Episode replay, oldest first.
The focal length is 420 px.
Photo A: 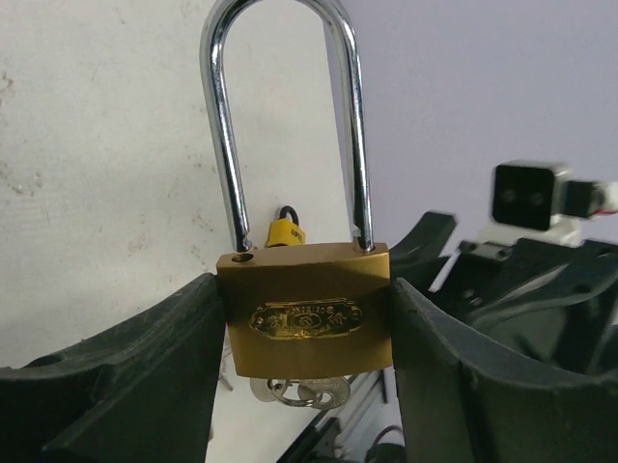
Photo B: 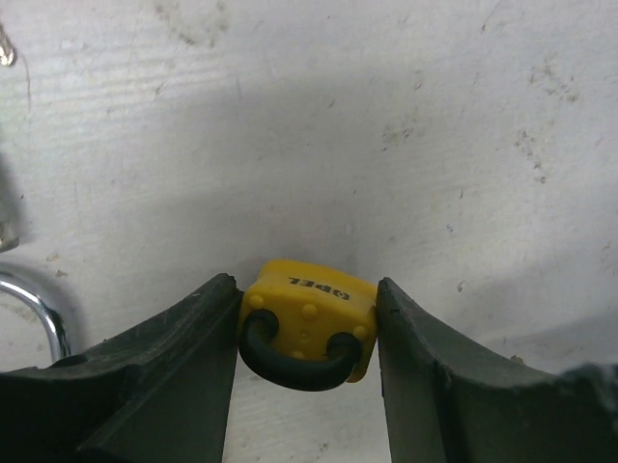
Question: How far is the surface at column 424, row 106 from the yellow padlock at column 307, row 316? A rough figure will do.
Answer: 10 centimeters.

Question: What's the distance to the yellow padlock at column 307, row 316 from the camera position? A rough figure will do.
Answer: 13 centimeters.

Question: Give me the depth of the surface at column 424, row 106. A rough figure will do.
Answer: 17 centimeters.

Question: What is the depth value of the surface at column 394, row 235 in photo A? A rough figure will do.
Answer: 72 centimeters.

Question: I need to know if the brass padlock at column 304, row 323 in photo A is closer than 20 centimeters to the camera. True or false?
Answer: True.

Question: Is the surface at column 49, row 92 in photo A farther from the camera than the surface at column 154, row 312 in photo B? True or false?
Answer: True.

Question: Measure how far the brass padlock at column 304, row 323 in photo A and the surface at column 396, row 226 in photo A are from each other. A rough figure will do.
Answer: 60 centimeters.

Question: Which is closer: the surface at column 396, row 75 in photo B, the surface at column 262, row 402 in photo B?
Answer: The surface at column 396, row 75 in photo B.

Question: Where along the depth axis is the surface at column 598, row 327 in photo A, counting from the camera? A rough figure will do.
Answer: 19 centimeters.

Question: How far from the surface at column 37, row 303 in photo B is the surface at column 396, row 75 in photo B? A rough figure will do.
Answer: 16 centimeters.

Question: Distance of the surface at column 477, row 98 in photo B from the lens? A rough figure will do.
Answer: 18 centimeters.

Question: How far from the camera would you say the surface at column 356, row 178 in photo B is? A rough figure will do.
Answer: 17 centimeters.

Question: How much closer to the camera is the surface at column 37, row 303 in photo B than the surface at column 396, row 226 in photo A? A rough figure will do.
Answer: 57 centimeters.

